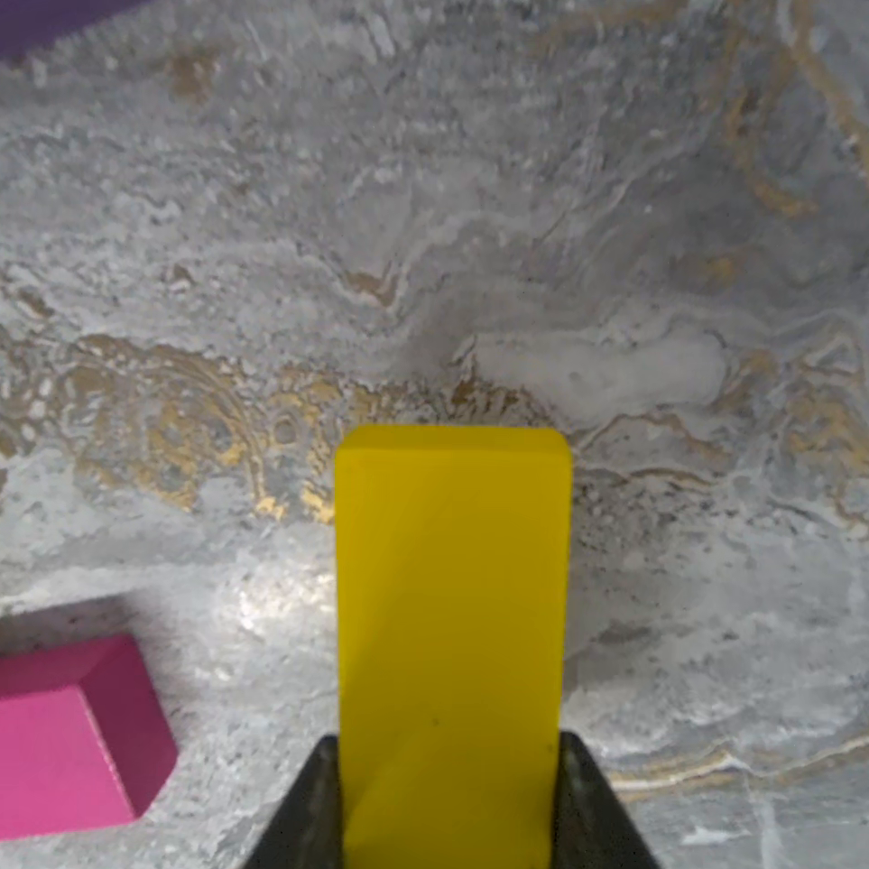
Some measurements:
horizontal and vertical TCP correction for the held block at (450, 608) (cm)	left 0.1 / up 3.2
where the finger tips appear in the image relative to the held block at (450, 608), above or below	below
